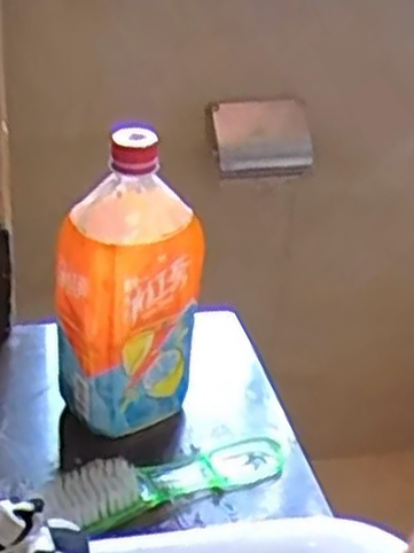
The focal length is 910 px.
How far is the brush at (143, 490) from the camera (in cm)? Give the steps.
Opposite edges: (46, 512), (276, 440)
Real span across the line of sight ≈ 16.6 cm
Span in pixels = √((276 - 46)² + (512 - 440)²) = 241 px
Distance = focal length · real span / span in pixels = 910 · 16.6 / 241 = 62.7 cm
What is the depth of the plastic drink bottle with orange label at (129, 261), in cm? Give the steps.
Opposite edges: (129, 121), (129, 434)
Real span across the line of sight ≈ 22.2 cm
Span in pixels = 434 - 121 = 313 px
Distance = focal length · real span / span in pixels = 910 · 22.2 / 313 = 64.5 cm
